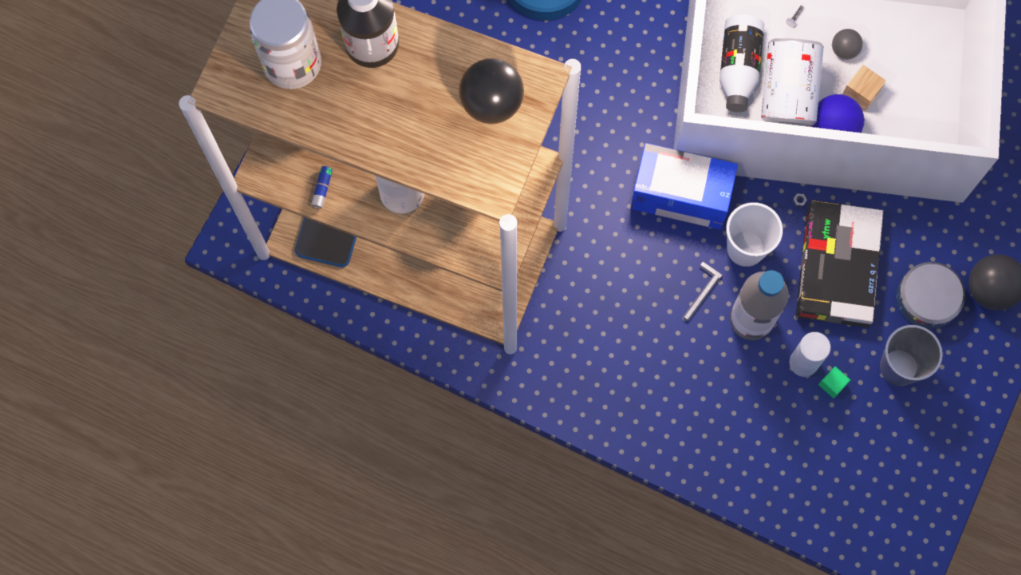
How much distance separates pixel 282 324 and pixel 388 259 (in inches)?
35.37

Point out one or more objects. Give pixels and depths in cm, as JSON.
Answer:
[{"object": "cup", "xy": [752, 233], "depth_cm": 219.4}]

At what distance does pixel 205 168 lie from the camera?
312.0 cm

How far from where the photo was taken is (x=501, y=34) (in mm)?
2282

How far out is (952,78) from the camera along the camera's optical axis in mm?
2257

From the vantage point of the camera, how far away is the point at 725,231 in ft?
7.22

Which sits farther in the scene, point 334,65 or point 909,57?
point 909,57

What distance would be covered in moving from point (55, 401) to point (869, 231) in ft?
5.21

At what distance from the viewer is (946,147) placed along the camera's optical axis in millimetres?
2050

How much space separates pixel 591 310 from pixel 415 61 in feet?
1.91

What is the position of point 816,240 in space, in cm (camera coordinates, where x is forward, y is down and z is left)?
(216.1, -6.2, -40.9)

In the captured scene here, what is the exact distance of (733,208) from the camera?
220.9 centimetres

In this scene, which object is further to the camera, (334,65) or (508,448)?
(508,448)

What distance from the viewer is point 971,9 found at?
2.24 m

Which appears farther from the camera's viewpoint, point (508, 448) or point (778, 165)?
point (508, 448)

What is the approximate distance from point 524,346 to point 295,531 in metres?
0.94

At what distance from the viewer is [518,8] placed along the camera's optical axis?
227.6cm

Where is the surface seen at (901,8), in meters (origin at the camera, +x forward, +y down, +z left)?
(2.287, -0.394, -0.554)
